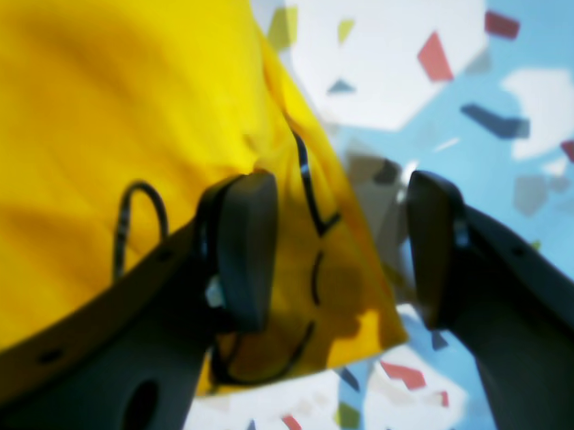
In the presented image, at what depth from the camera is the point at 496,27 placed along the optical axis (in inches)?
3.56

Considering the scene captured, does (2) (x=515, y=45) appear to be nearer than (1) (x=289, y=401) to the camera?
Yes

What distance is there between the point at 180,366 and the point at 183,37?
0.10 meters

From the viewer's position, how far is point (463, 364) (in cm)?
11.8

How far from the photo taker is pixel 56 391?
2.10 inches

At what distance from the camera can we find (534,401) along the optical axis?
0.06 metres

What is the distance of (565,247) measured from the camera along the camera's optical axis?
3.83 inches

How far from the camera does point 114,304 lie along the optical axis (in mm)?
72

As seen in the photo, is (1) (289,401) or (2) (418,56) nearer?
(2) (418,56)

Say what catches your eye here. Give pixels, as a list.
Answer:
- lettered T-shirt [71,131]

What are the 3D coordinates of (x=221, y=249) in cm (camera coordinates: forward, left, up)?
(8.5, 1.4, -0.7)

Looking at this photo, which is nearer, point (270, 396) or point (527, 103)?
point (527, 103)

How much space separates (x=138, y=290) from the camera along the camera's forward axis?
0.07 meters

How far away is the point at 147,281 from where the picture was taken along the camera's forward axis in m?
0.08

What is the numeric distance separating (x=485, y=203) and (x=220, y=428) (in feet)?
0.47

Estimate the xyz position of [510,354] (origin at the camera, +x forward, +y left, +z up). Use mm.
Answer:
(67, -43, -27)

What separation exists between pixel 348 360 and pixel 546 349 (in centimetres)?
8.5

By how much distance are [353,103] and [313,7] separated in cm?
3.0
